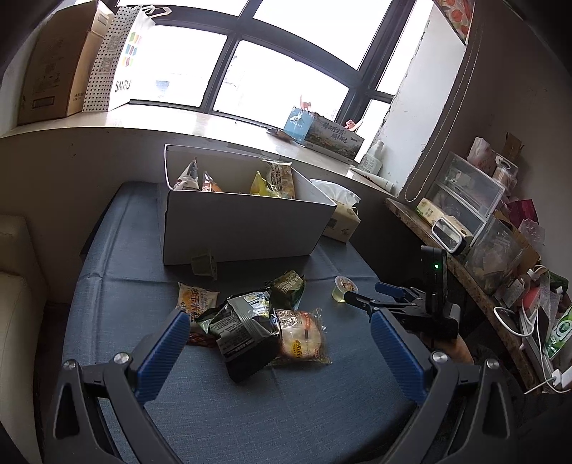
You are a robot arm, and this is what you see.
camera-to-spot at pixel (x=285, y=106) distance (meters):
0.957
distance between the spot at pixel (x=294, y=261) and the spot at pixel (x=223, y=91) (meters):
0.892
deeper of the spot at pixel (x=216, y=136) and the spot at pixel (x=389, y=350):
spot at pixel (x=216, y=136)
which nearer the spot at pixel (x=190, y=298) or the spot at pixel (x=294, y=261):
spot at pixel (x=190, y=298)
the spot at pixel (x=223, y=91) vs the spot at pixel (x=176, y=321) closest:
spot at pixel (x=176, y=321)
distance from the spot at pixel (x=285, y=106) to the spot at pixel (x=190, y=298) (meters):
1.066
